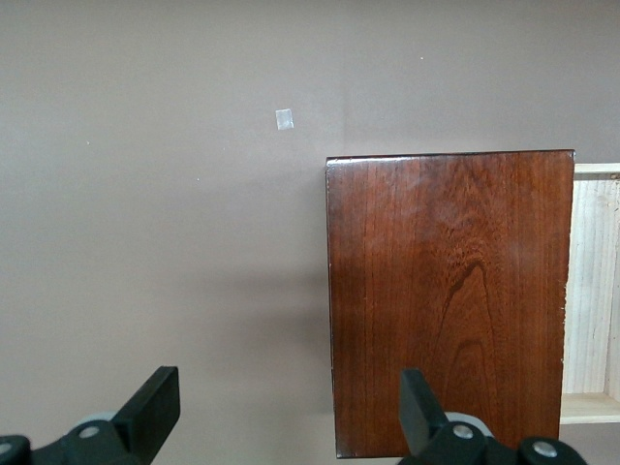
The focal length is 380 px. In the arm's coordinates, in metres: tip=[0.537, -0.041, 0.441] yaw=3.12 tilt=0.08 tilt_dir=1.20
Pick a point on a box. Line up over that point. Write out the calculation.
Box: at (451, 291)
Where the gripper would land: (314, 231)
Offset right in the picture ≈ 0.153 m
Offset up in the picture ≈ -0.038 m
Picture right, in the arm's axes = (cos(yaw), sin(yaw)) = (cos(3.12), sin(3.12)) = (-1.000, 0.022)
Picture up, in the arm's axes = (-sin(yaw), cos(yaw)) = (-0.022, -1.000)
Move = offset right · picture right + offset up · picture up = 0.153 · (-1.000, 0.022) + (-0.038) · (-0.022, -1.000) = (-0.152, 0.041) m
New position = tip + move = (0.537, -0.041) + (-0.152, 0.041) = (0.385, 0.000) m
Distance to move = √((-0.152)² + 0.041²) = 0.157 m
Lined up before moving (within 0.02 m)? 0.157 ≥ 0.02, so no
